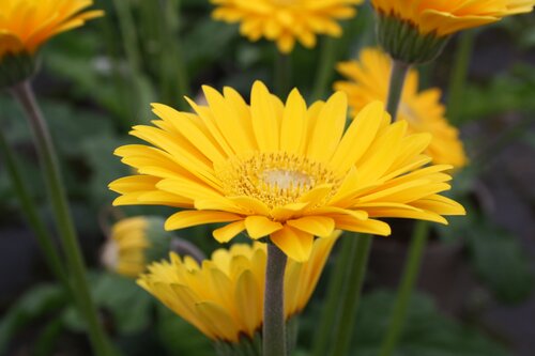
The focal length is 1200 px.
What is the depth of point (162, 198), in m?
0.315
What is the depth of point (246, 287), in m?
0.350
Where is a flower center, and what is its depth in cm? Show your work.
Location: (273, 176)
Opposite edges: (218, 176), (338, 180)
Apparent size = √((338 − 218)² + (180 − 176)²) = 120 px
Actual size ≈ 3.6 cm
Depth = focal length × actual size ÷ apparent size = 1200 × 3.6 ÷ 120 = 36.0 cm
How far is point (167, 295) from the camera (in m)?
0.353
